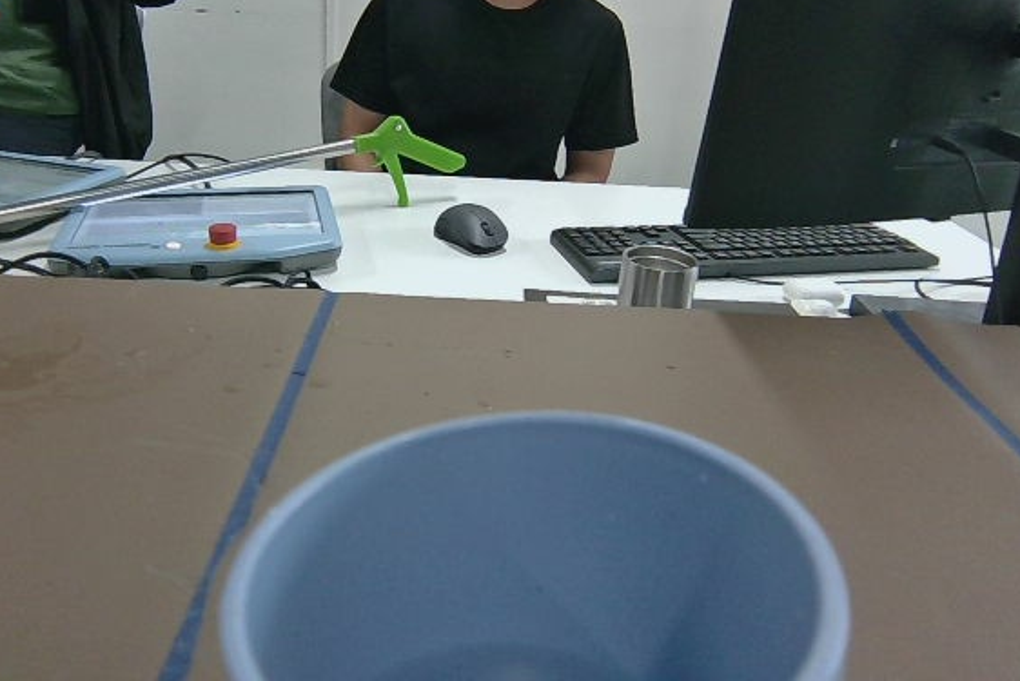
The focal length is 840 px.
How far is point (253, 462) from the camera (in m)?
0.405
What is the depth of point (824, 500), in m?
0.402
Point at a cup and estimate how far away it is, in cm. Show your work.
Location: (659, 273)
Opposite edges: (619, 276), (696, 276)
Apparent size = 696 − 619 = 77 px
Physical size ≈ 5.6 cm
Distance = focal length × physical size / apparent size = 840 × 5.6 / 77 = 61.1 cm
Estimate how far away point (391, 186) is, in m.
1.208
